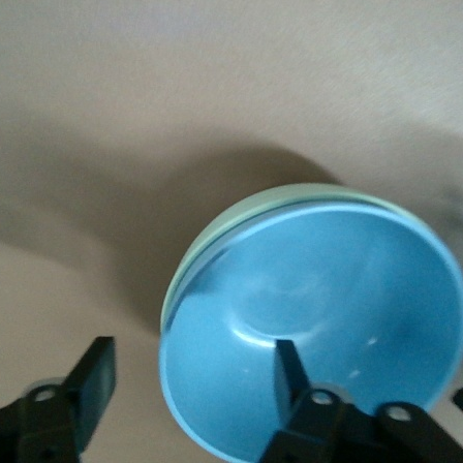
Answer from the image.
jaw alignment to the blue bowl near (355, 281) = 0.08 m right; 0.02 m up
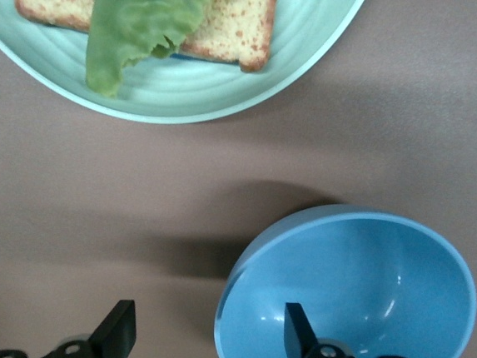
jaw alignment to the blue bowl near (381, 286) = 0.11 m right; 0.00 m up
